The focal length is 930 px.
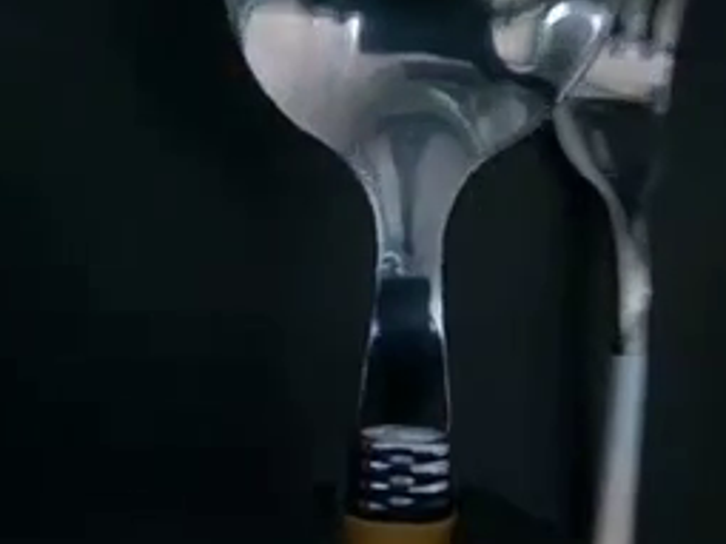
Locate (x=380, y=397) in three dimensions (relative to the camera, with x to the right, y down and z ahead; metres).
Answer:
(0.002, 0.014, 0.099)

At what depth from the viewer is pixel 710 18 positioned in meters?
0.148

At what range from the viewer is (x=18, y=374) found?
104 millimetres

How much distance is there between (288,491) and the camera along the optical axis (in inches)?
4.68

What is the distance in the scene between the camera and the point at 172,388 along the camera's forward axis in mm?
112

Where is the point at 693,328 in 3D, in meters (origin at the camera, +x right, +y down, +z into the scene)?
(0.053, 0.009, 0.150)

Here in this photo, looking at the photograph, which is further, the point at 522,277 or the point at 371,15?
the point at 522,277

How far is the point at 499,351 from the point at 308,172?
4.0 cm

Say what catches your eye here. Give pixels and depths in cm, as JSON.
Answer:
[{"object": "fork", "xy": [633, 283], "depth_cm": 14.1}]

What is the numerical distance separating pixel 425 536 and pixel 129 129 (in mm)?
57

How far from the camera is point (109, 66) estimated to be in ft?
0.351

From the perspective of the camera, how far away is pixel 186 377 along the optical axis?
113 millimetres

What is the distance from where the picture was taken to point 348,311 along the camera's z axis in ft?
0.397

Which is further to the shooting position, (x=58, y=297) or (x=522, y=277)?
(x=522, y=277)

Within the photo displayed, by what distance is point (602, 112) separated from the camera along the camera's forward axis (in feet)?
0.450

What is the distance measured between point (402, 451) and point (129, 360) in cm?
3.6

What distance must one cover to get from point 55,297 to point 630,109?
3.38 inches
